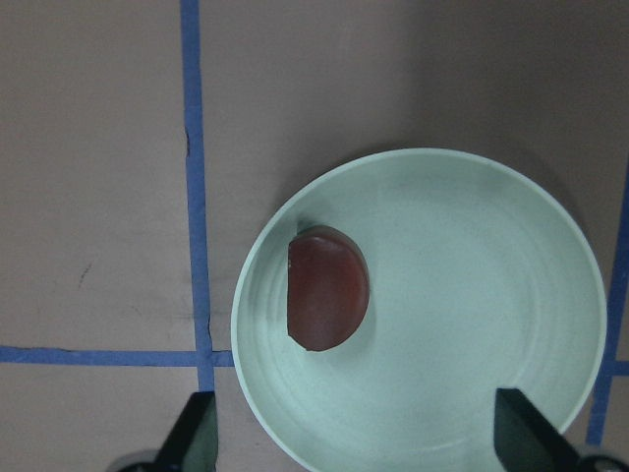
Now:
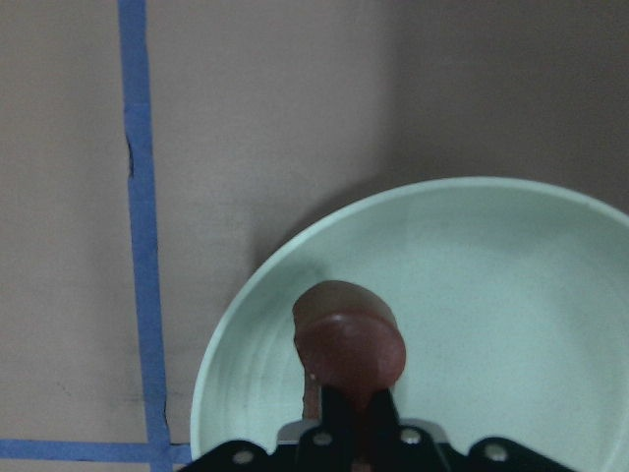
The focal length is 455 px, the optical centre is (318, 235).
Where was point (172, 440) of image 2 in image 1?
[213, 348]
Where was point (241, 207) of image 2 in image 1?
[263, 176]
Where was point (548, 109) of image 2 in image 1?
[472, 105]
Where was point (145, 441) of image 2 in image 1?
[194, 349]
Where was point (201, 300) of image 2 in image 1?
[236, 243]
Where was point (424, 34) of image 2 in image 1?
[385, 57]
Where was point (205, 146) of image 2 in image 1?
[239, 134]
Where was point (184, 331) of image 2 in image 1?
[223, 266]
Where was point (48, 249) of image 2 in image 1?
[129, 208]
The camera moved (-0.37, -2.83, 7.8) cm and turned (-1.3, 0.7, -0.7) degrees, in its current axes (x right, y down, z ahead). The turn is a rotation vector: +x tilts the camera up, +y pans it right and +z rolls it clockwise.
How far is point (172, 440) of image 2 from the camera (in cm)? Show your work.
Same point in image 1: (213, 348)
Lens distortion: small
With the camera's turn undone = (213, 348) rotated by (1.3, -0.7, 0.7) degrees = (206, 336)
Shift in y = 336 - 440 = -104 px
Pixels from centre = 336 - 235 = 101 px
Depth = (focal length * move down - pixels from centre * move ahead) / shift = (455 * (-2.83) - 101 * 7.8) / (-104) = (-1287.65 - 787.8) / (-104) = -2075.45 / (-104) = 20.0 cm
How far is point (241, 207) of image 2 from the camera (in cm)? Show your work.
Same point in image 1: (263, 176)
Lens distortion: small
With the camera's turn undone = (263, 176) rotated by (1.3, -0.7, 0.7) degrees = (258, 165)
Shift in y = 165 - 207 = -42 px
Pixels from centre = 165 - 235 = -70 px
Depth = (focal length * move down - pixels from centre * move ahead) / shift = (455 * (-2.83) - (-70) * 7.8) / (-42) = (-1287.65 - (-546)) / (-42) = -741.65 / (-42) = 17.7 cm
